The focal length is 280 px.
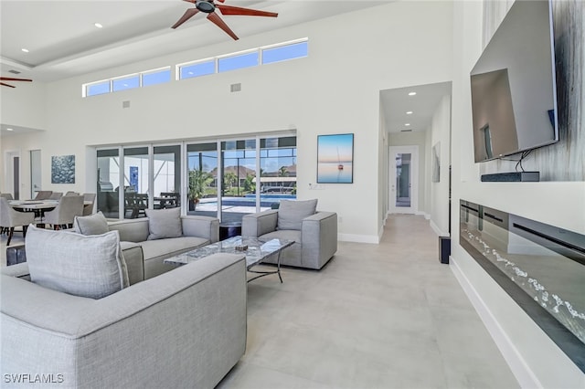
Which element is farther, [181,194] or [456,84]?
[181,194]

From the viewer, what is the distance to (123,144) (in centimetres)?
816

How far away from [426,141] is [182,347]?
9666mm

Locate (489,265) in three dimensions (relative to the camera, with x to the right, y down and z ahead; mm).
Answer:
(1592, 573, 2281)

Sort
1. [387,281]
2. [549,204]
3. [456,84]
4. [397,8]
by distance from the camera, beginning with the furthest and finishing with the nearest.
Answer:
[397,8] > [456,84] > [387,281] > [549,204]

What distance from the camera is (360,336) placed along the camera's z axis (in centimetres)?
205

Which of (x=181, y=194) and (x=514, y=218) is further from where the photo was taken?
(x=181, y=194)

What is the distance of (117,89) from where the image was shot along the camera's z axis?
804 centimetres

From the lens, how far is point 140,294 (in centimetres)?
108

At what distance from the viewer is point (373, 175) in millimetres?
5215

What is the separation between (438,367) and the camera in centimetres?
172

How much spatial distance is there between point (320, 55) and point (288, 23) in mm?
969

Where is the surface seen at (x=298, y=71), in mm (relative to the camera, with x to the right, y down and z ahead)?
(121, -2508, 5758)

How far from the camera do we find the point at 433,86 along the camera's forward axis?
489 cm

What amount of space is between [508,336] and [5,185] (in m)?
14.5

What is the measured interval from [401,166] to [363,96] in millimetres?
5533

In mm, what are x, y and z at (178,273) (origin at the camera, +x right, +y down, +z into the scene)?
(-528, 367, 1310)

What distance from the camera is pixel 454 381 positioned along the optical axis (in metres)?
1.60

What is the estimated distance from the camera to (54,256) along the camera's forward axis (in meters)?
1.23

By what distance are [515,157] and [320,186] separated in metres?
3.63

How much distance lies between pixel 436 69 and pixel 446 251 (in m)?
3.03

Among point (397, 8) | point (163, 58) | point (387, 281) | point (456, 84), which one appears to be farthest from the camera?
point (163, 58)
